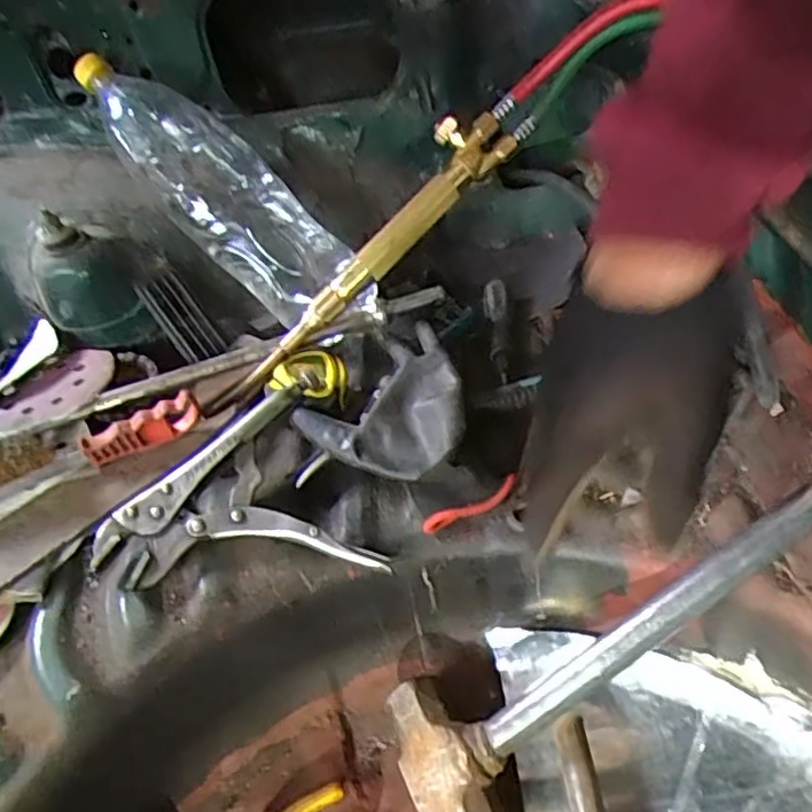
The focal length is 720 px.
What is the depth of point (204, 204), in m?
0.650
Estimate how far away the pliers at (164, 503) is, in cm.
53.6
